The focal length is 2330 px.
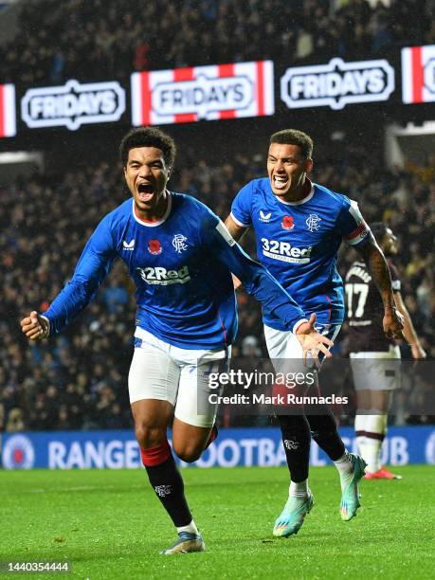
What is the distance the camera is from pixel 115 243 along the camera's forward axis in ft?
35.4

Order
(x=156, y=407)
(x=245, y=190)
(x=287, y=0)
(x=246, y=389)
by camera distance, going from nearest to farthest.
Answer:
(x=156, y=407)
(x=245, y=190)
(x=246, y=389)
(x=287, y=0)

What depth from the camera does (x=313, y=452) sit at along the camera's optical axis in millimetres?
28141

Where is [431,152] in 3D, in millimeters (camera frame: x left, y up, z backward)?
(-3765, 2424, -40906)

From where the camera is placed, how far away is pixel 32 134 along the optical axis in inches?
1480

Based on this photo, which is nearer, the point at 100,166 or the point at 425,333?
the point at 425,333

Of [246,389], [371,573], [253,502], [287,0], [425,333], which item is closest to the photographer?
[371,573]

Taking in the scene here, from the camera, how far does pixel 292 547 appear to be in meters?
10.8

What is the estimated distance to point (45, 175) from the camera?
4559 centimetres

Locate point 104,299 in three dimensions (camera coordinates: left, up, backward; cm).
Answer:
(183, -15, -3775)

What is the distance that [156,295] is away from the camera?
10961 millimetres

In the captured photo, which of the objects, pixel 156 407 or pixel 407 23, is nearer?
pixel 156 407

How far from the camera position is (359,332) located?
20344 mm

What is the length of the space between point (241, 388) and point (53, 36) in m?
24.6

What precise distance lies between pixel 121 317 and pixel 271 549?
2566cm

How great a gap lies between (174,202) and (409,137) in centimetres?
3008

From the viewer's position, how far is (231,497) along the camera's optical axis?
704 inches

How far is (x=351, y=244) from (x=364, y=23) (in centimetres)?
2395

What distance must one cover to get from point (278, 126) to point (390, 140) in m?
4.06

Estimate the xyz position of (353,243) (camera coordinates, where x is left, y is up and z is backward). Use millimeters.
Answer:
(-751, 260, -12891)

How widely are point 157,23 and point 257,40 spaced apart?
3.55 meters

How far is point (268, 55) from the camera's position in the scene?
37.3 meters

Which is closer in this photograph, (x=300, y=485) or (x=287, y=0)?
(x=300, y=485)
